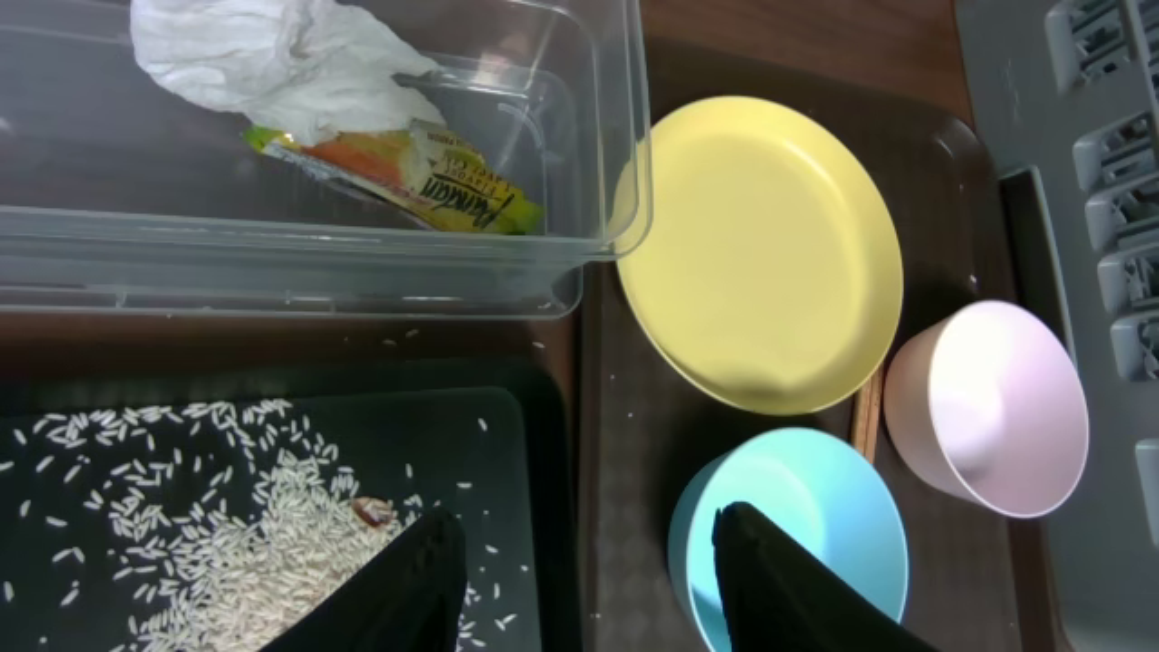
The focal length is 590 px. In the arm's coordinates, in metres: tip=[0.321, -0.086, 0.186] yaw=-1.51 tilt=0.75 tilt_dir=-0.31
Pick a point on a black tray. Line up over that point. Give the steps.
Black tray: pixel (401, 410)
Going straight down, the gripper lands at: (449, 488)
Offset right in the picture ≈ -0.024 m
Offset up in the picture ≈ 0.035 m
Picture right, in the arm's axes = (cos(yaw), sin(yaw)) = (cos(-1.51), sin(-1.51)) = (0.061, -0.998)
Picture up, in the arm's axes = (-sin(yaw), cos(yaw)) = (0.998, 0.061)
Move = offset right × picture right + offset up × picture up = -0.024 × (0.061, -0.998) + 0.035 × (0.998, 0.061) = (0.033, 0.026) m
New position = tip + move = (0.321, -0.086) + (0.033, 0.026) = (0.354, -0.060) m
Length of the move = √(0.033² + 0.026²) = 0.042 m
Already lined up (within 0.02 m)? 0.042 ≥ 0.02, so no
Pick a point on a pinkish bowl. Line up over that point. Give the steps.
Pinkish bowl: pixel (984, 390)
Going straight down, the gripper lands at: (449, 488)
Offset right in the picture ≈ 0.328 m
Offset up in the picture ≈ 0.057 m
Picture right, in the arm's axes = (cos(yaw), sin(yaw)) = (cos(-1.51), sin(-1.51)) = (0.061, -0.998)
Picture up, in the arm's axes = (-sin(yaw), cos(yaw)) = (0.998, 0.061)
Move = offset right × picture right + offset up × picture up = 0.328 × (0.061, -0.998) + 0.057 × (0.998, 0.061) = (0.077, -0.324) m
New position = tip + move = (0.321, -0.086) + (0.077, -0.324) = (0.398, -0.410) m
Length of the move = √(0.077² + (-0.324)²) = 0.333 m
Already lined up (within 0.02 m)? 0.333 ≥ 0.02, so no
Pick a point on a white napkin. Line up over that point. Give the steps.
White napkin: pixel (287, 62)
Going straight down, the gripper lands at: (449, 488)
Offset right in the picture ≈ -0.081 m
Offset up in the picture ≈ 0.169 m
Picture right, in the arm's axes = (cos(yaw), sin(yaw)) = (cos(-1.51), sin(-1.51)) = (0.061, -0.998)
Picture up, in the arm's axes = (-sin(yaw), cos(yaw)) = (0.998, 0.061)
Move = offset right × picture right + offset up × picture up = -0.081 × (0.061, -0.998) + 0.169 × (0.998, 0.061) = (0.164, 0.091) m
New position = tip + move = (0.321, -0.086) + (0.164, 0.091) = (0.485, 0.005) m
Length of the move = √(0.164² + 0.091²) = 0.188 m
Already lined up (within 0.02 m)? 0.188 ≥ 0.02, so no
